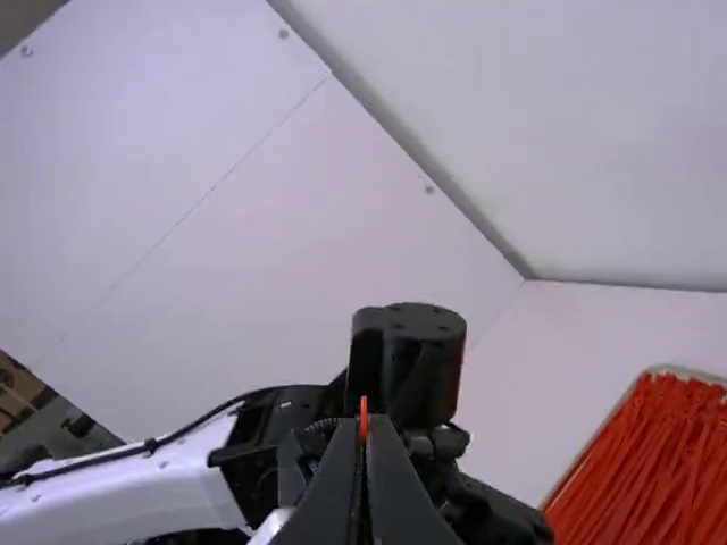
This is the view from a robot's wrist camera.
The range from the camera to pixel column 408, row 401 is 9.7 inches.
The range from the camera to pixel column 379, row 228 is 35.8 inches.
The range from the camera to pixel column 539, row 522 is 8.1 inches.
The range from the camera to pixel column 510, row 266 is 38.8 inches.
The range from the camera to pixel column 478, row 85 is 26.1 inches.
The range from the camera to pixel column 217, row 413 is 13.0 inches.
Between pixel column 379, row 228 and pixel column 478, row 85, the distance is 13.4 inches.
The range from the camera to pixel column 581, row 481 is 20.8 inches.
